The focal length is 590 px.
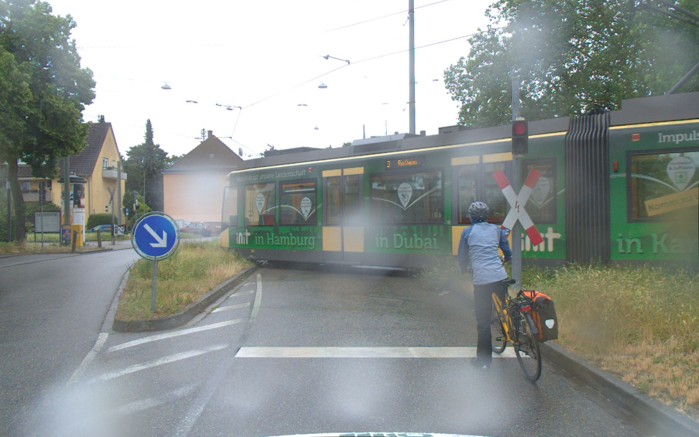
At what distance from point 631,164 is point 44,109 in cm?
2611

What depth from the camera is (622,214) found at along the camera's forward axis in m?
10.9

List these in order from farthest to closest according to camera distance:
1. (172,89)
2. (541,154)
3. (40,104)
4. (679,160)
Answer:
(172,89) > (40,104) > (541,154) > (679,160)

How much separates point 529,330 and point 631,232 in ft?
21.3

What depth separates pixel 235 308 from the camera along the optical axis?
887 cm

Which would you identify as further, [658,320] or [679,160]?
[679,160]

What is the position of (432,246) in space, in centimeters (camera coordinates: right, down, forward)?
(180, 69, 1369)

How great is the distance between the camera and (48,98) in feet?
91.0

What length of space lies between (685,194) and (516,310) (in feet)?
21.4

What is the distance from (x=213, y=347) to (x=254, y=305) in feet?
3.26

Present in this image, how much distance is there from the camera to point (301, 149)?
17.6 meters

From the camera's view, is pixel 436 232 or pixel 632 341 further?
pixel 436 232

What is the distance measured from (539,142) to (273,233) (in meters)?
8.66

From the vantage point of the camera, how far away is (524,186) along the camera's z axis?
9.88 metres

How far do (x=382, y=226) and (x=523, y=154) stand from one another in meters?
4.09

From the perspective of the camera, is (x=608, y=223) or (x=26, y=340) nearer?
(x=26, y=340)

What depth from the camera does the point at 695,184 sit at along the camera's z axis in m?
10.3

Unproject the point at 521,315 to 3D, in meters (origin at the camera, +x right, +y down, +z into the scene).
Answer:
(1.69, 0.98, 5.97)

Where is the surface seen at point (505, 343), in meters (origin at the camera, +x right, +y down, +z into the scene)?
(1.63, 1.32, 6.38)

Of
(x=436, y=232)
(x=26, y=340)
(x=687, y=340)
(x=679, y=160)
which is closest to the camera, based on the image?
(x=687, y=340)

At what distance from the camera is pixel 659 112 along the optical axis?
10873 millimetres

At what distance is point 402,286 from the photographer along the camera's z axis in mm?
12528

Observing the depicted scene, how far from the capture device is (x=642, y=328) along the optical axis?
6685 mm
